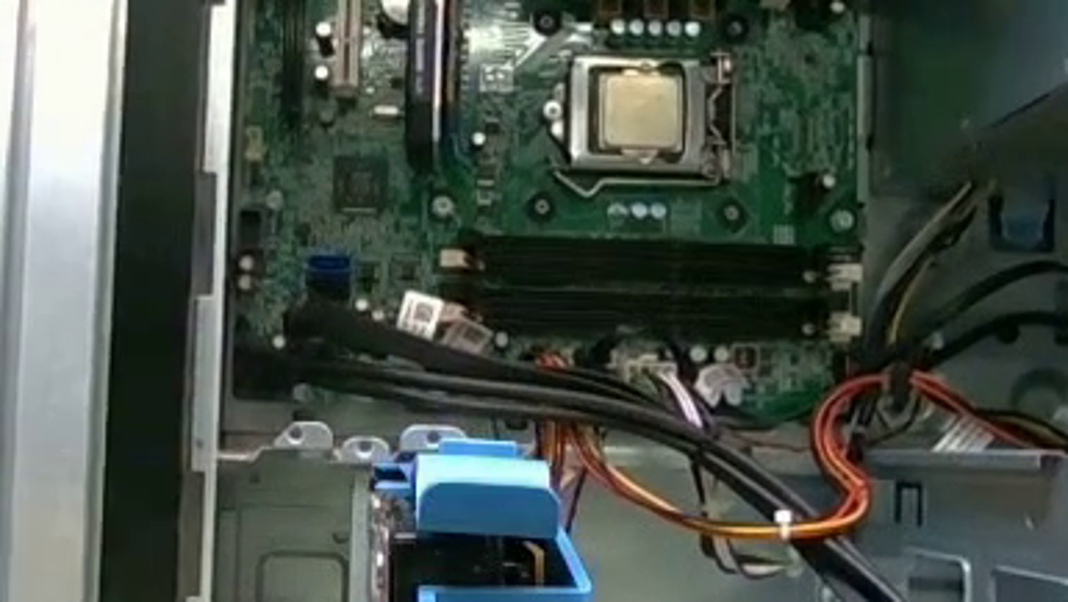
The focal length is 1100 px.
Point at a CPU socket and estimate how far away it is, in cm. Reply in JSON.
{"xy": [644, 115], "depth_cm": 42.6}
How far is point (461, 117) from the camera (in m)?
0.43
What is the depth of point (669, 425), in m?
0.36
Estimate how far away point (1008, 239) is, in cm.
43.5
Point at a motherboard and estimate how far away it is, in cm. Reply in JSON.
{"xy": [550, 65], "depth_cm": 43.3}
